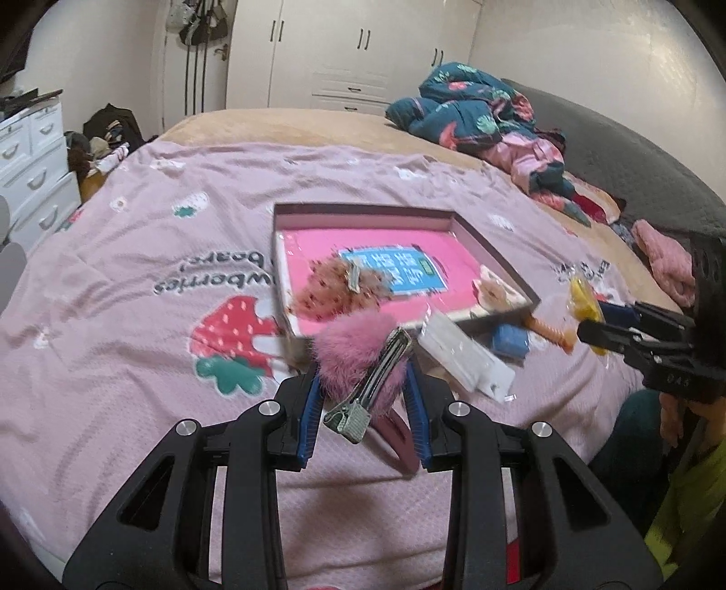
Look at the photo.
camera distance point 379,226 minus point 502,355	6 in
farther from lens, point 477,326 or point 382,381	point 477,326
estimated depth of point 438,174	27 in
